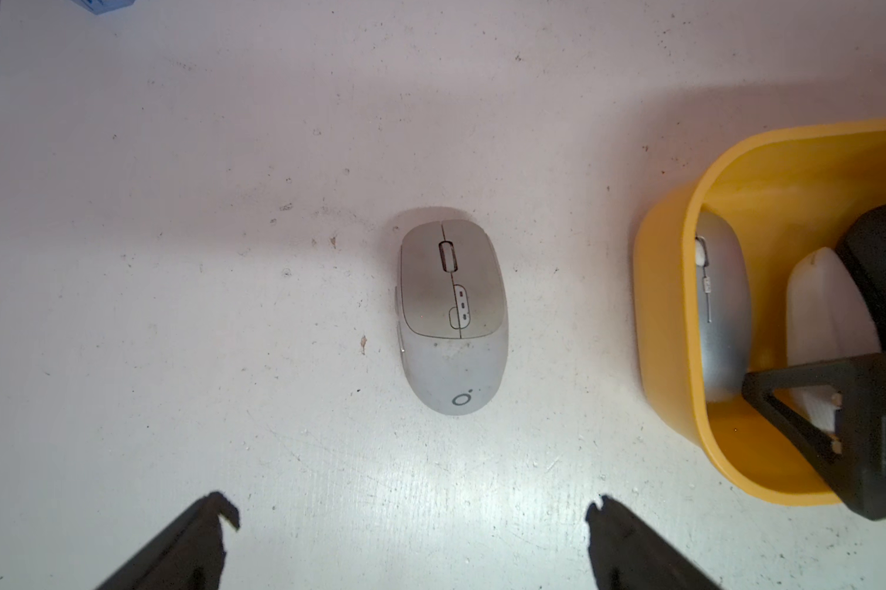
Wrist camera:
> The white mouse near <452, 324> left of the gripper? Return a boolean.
False
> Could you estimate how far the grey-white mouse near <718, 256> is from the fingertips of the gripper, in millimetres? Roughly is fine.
It's 235 millimeters.
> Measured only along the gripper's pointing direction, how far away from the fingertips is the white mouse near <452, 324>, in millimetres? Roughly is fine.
122 millimeters.
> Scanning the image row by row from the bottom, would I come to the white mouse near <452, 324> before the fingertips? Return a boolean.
False.
